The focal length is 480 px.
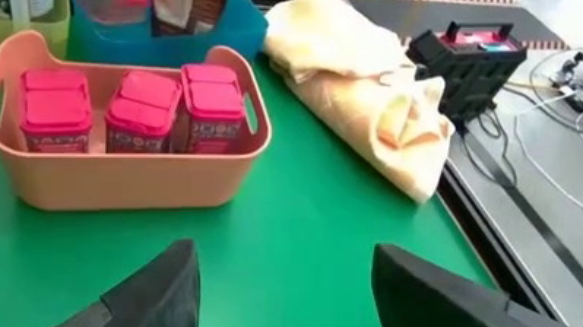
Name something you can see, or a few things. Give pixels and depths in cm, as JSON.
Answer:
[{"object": "tray", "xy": [124, 161], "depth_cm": 32.4}]

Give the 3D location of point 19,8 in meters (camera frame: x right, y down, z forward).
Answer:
(-0.246, -0.141, 0.408)

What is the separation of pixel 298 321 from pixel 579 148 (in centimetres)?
252.2

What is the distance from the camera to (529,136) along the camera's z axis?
237.5 cm

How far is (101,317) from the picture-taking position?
0.065 metres

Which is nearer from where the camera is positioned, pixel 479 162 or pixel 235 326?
pixel 235 326

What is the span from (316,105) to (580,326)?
61.81 inches

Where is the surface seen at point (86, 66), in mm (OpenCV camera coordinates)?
(-176, -83, 392)

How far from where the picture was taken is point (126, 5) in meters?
0.315

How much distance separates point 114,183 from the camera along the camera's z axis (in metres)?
0.341

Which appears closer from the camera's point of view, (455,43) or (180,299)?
(180,299)

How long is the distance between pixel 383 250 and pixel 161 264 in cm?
4.6

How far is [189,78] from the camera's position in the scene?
0.379m

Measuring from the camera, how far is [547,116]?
2.573 metres

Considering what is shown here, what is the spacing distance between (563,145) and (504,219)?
2.550 ft

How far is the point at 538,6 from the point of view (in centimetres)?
366.9

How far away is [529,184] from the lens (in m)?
2.103

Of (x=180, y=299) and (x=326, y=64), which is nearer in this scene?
(x=180, y=299)
